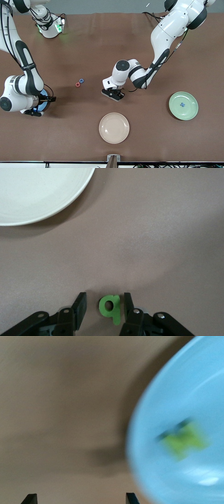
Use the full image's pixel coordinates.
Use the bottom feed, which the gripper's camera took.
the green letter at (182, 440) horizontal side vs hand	right
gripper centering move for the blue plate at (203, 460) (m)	right: 0.115, up: 0.034
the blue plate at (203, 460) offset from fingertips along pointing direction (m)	0.007
